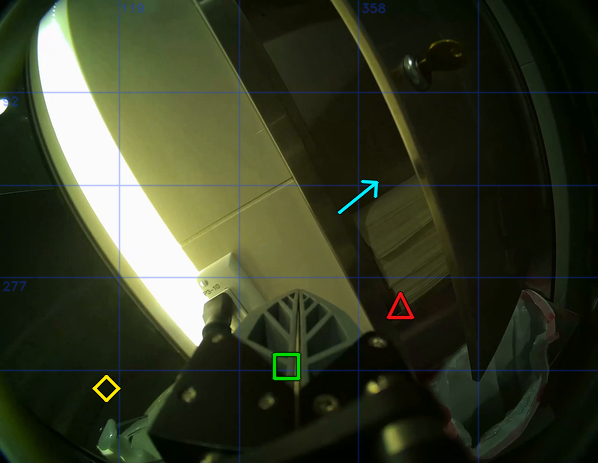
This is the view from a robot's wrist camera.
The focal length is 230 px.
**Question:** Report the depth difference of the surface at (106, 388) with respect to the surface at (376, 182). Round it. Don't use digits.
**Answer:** Thirty-nine centimetres

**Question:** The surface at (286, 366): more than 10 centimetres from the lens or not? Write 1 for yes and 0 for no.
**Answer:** 0

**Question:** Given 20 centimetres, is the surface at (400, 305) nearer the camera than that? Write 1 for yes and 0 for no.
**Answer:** 0

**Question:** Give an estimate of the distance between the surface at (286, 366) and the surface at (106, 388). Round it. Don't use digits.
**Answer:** One hundred sixteen centimetres

